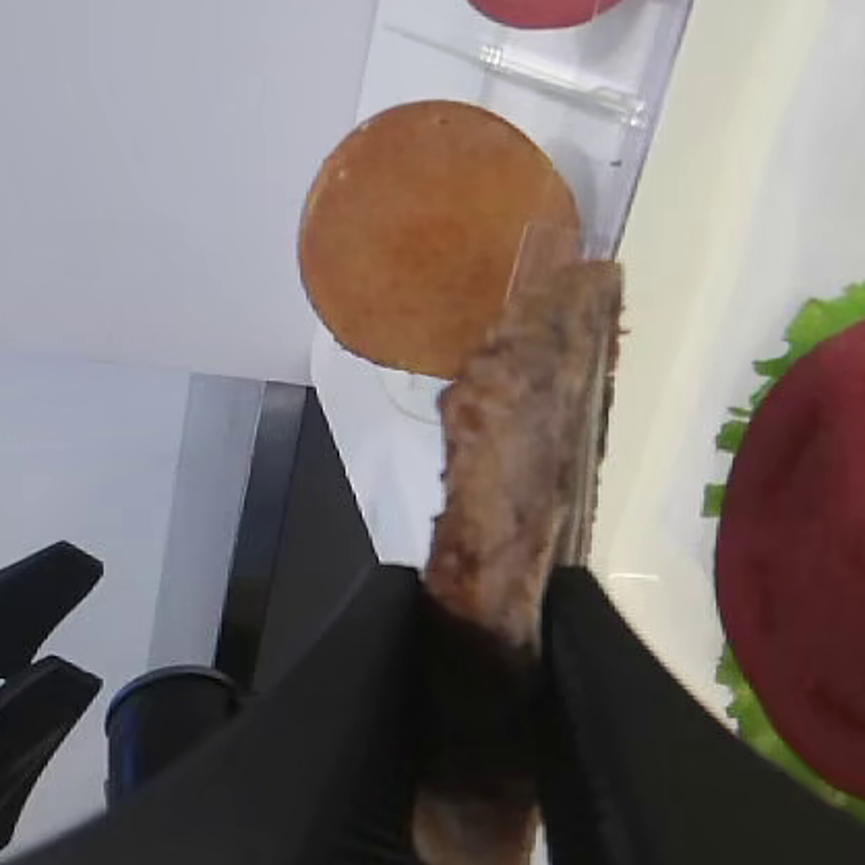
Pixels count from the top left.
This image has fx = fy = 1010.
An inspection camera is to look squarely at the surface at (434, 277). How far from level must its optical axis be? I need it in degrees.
7
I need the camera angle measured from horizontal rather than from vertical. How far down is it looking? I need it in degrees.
18
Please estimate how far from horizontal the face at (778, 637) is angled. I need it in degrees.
6
